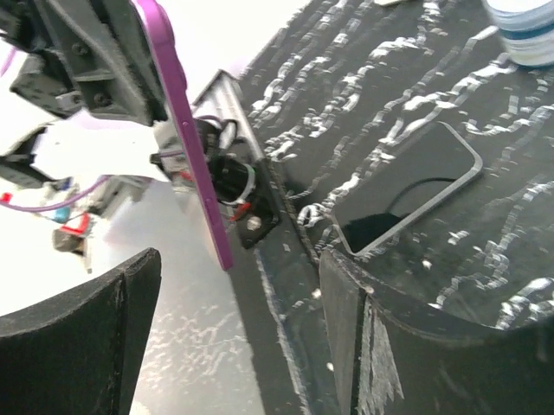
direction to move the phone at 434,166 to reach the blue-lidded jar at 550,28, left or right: right
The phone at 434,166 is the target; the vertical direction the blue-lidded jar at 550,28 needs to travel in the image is down.
